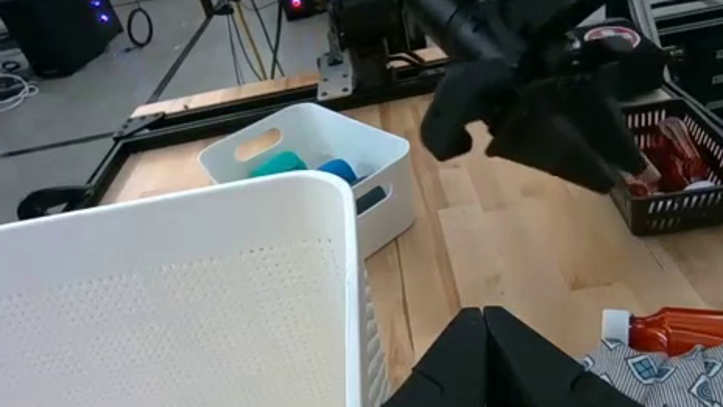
Q1. In the camera image, which side of the small black slotted basket located at (680,211) is the hand on: right or left?
A. left B. right
A1. A. left

Q2. If the red bottle located at (673,331) were moved to the right, would it end up farther from the gripper?
A. No B. Yes
A2. B. Yes

Q3. Should the gripper translate right or left in the image frame to increase separation from the white cap located at (614,331)?
A. right B. left
A3. B. left

Q4. With this view, which vertical direction should the gripper go to avoid bumping into the red bottle located at (673,331)?
A. up B. down
A4. A. up

